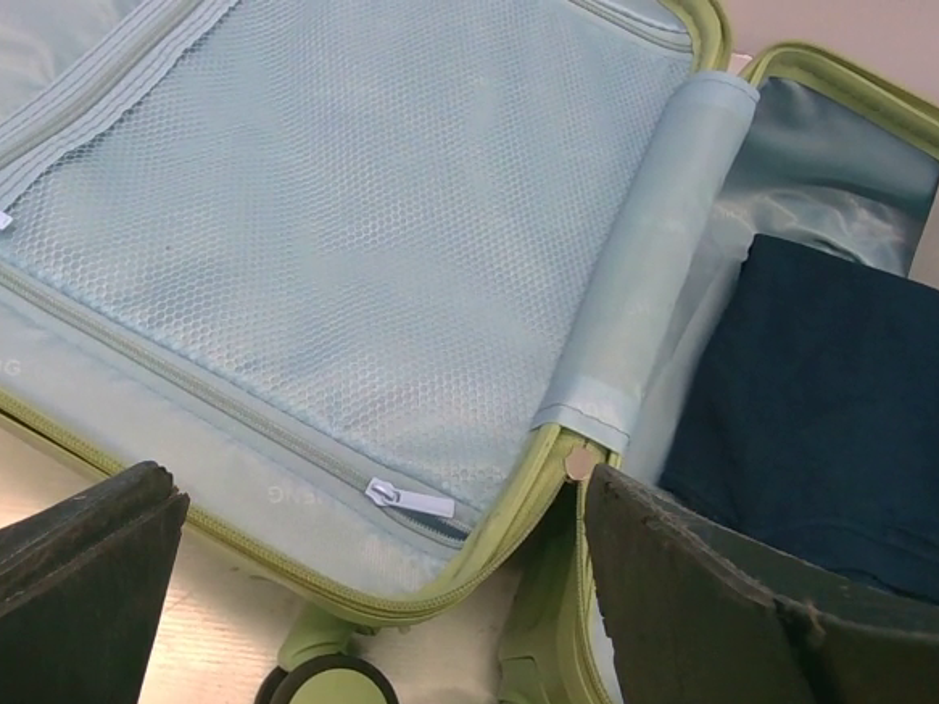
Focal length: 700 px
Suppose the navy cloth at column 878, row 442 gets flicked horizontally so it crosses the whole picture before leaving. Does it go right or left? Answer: left
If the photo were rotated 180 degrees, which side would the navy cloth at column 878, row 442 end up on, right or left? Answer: left
